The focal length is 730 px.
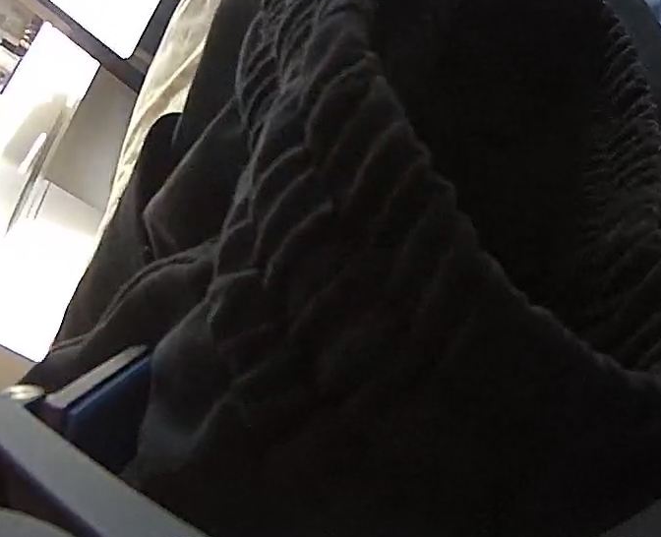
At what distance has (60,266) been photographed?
4.535 ft

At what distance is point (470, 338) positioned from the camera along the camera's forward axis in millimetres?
94

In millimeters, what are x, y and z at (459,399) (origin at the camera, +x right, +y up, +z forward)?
(17, -18, 96)

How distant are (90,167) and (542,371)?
153.2 cm

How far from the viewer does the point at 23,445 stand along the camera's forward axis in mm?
82

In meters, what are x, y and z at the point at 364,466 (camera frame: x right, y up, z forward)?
(0.004, -0.028, 0.099)

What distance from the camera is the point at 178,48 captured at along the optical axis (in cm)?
62.5

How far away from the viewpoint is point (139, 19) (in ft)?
4.60

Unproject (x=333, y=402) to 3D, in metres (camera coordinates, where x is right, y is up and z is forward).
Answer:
(0.000, -0.018, 0.099)

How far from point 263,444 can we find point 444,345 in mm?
29

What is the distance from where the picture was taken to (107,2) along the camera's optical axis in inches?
52.93

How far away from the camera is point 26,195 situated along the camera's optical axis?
1386 mm

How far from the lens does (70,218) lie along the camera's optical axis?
4.690 ft

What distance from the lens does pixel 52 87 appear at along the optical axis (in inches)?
58.82
